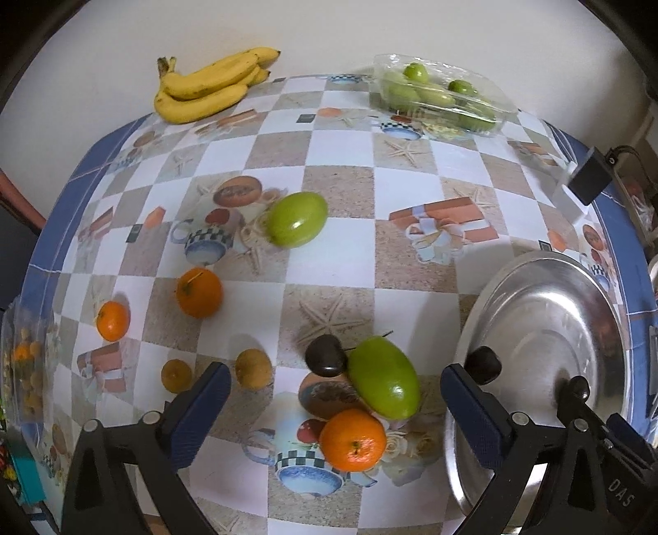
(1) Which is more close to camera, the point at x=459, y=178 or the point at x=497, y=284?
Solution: It's the point at x=497, y=284.
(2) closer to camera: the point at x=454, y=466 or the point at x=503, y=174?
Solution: The point at x=454, y=466 is nearer.
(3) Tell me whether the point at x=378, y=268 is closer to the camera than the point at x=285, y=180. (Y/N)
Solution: Y.
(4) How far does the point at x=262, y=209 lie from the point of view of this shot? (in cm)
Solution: About 21.3 cm.
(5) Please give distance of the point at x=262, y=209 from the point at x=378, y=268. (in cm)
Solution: About 11.6 cm.
